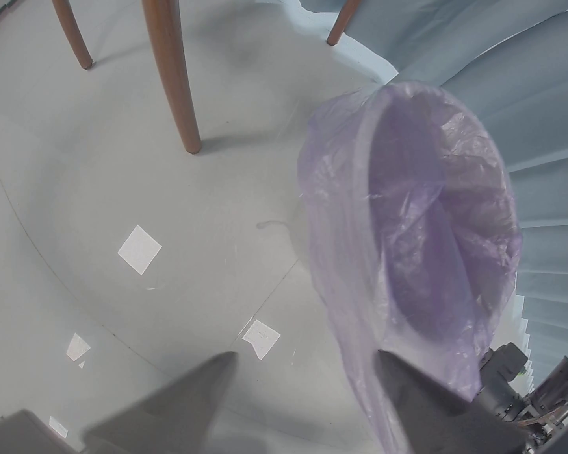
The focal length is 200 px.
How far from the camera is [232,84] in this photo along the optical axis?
1.119ft

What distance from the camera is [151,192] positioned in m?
0.30

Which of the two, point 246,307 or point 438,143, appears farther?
point 246,307

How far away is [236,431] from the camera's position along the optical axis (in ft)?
0.88

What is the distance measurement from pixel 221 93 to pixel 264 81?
0.282 feet

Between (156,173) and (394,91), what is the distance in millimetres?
334

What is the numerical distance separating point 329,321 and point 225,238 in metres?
0.23

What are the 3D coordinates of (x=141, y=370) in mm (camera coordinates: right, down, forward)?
(-248, 231, 253)

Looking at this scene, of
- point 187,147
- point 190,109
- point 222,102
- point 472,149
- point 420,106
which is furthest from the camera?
point 222,102

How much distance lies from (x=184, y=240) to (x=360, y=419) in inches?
20.81

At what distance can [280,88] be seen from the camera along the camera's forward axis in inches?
14.15

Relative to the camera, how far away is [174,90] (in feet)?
0.61

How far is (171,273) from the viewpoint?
11.36 inches

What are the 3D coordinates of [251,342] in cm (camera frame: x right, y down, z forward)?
(-5.6, 18.6, 29.9)

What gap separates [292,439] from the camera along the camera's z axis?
28.4 cm

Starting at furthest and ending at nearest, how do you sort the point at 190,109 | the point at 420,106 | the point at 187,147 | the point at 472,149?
the point at 187,147 > the point at 190,109 > the point at 472,149 > the point at 420,106

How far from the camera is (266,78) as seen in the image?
35.6 cm

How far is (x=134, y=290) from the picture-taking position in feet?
0.89

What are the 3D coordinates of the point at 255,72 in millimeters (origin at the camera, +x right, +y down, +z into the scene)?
(-59, -303, 353)

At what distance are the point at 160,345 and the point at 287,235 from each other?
0.912 ft

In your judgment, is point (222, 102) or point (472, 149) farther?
point (222, 102)

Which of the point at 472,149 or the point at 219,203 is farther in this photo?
the point at 219,203

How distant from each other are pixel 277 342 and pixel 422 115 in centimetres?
35.8
